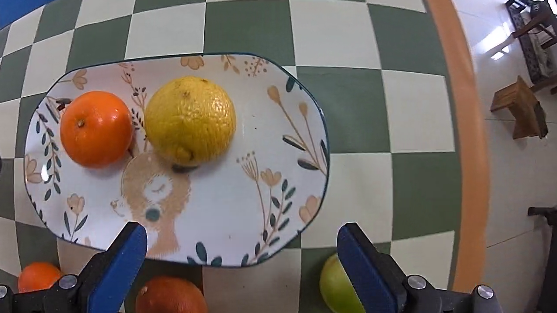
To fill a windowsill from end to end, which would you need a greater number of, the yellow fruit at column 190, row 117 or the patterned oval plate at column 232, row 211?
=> The yellow fruit
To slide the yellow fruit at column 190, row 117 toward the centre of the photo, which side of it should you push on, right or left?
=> Left
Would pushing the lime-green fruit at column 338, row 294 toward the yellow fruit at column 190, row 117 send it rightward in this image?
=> No
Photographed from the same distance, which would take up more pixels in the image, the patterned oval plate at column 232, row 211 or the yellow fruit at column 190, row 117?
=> The patterned oval plate
